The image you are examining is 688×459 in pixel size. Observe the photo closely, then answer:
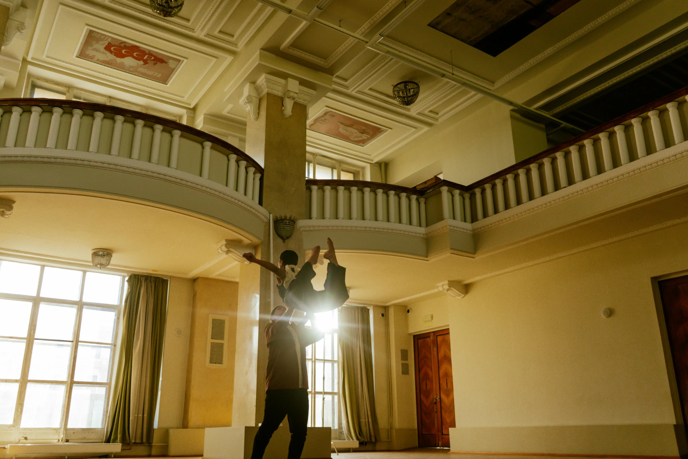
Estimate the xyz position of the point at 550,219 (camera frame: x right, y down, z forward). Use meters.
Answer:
(3.08, -0.15, 8.35)

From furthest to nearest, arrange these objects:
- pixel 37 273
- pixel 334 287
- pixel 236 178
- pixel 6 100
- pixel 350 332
1. pixel 350 332
2. pixel 37 273
3. pixel 236 178
4. pixel 6 100
5. pixel 334 287

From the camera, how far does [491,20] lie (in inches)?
372

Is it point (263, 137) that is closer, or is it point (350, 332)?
point (263, 137)

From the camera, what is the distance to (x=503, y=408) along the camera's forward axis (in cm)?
1012

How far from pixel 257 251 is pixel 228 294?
2872 millimetres

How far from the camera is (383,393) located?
12727mm

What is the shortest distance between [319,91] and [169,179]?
3.74 m

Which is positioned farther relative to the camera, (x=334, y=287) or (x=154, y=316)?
(x=154, y=316)

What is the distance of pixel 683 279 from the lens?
8156 mm

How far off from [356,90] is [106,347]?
22.6 ft

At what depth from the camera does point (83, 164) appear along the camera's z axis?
270 inches

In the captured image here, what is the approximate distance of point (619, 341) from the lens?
856 cm

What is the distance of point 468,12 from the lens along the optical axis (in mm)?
9273

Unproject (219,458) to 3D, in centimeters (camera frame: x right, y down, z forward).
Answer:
(-164, 301, 733)

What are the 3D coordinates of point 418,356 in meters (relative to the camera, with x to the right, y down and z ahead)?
(1.74, 2.98, 13.12)

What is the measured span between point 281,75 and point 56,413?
7.02 m

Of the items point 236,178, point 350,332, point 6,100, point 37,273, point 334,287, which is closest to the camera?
point 334,287

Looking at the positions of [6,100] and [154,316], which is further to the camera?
[154,316]

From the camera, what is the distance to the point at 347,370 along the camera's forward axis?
12367mm

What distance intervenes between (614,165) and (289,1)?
5447 millimetres

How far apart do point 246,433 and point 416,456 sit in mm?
4045

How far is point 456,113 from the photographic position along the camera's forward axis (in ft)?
39.3
